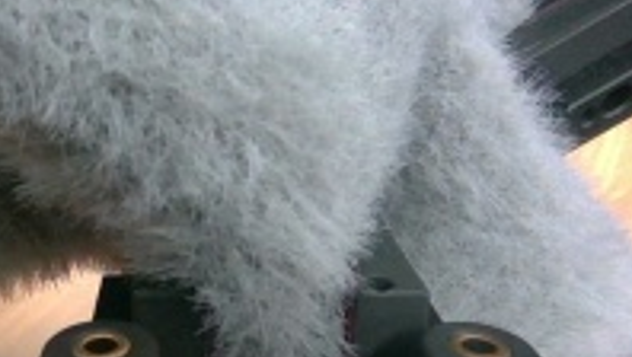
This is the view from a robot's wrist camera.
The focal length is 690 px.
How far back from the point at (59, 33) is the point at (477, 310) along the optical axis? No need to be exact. 0.03 meters
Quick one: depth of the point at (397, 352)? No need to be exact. 0.08 meters
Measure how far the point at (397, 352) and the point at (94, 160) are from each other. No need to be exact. 0.04 meters
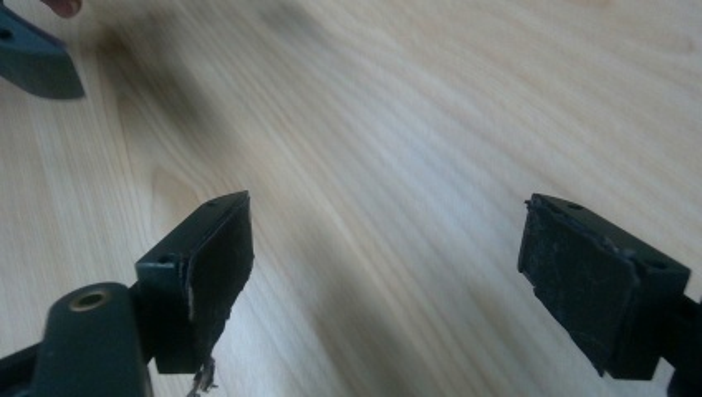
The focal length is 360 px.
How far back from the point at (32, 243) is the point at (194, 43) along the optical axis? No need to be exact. 0.05 meters
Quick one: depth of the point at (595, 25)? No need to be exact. 0.17 meters
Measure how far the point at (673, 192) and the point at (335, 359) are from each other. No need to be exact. 0.13 meters
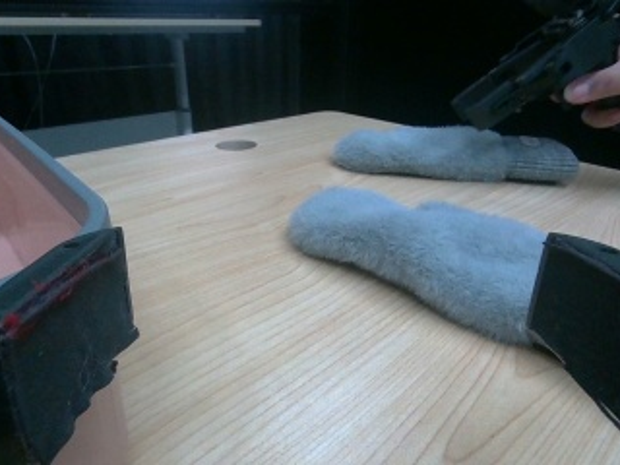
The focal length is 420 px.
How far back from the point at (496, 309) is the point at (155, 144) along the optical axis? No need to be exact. 0.31 meters
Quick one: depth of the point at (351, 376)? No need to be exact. 0.18 meters
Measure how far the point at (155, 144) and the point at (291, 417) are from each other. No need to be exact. 0.44 meters
